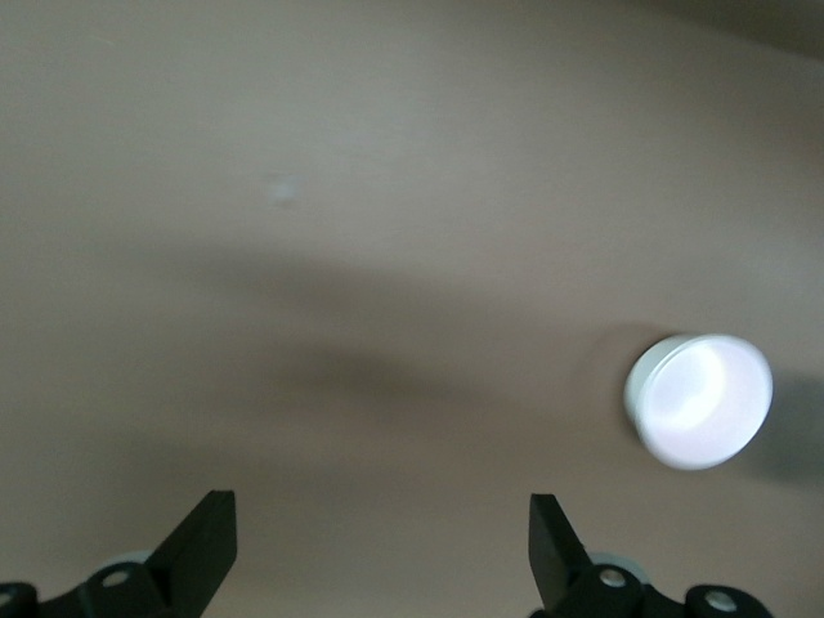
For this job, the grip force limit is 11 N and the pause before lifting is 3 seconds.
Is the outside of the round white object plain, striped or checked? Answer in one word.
Plain
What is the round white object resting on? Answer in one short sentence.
The round white object is resting on a beige surface.
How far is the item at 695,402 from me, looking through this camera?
About 18.5 in
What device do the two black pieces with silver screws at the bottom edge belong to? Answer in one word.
Gripper
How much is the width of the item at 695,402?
About 5.2 in
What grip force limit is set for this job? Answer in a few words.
11 N
